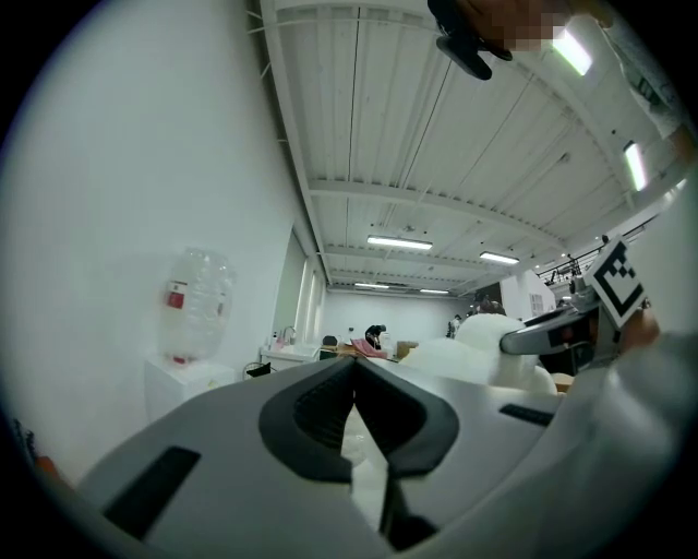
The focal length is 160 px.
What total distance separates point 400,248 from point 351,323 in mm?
2496

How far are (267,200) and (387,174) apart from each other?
1.405 metres

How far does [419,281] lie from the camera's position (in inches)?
181.11

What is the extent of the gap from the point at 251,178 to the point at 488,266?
17.409ft

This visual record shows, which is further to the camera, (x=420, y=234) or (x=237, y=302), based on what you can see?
(x=420, y=234)

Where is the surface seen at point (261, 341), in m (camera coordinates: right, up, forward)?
(-0.875, -0.597, 1.418)

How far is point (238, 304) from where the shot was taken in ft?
3.484

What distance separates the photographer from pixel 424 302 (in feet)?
15.613

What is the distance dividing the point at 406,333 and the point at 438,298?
151.4 cm

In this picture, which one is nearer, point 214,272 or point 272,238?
point 214,272

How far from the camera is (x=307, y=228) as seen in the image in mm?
2735

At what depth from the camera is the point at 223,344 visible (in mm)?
875

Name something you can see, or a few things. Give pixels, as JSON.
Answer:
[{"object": "white pillow", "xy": [480, 349]}]

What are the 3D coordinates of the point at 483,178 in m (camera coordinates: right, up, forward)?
(1.651, 1.267, 1.541)

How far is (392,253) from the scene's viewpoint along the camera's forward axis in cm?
373.6

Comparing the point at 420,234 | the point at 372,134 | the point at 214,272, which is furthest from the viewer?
the point at 420,234

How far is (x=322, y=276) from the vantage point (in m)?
4.510

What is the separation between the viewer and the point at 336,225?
292.6cm
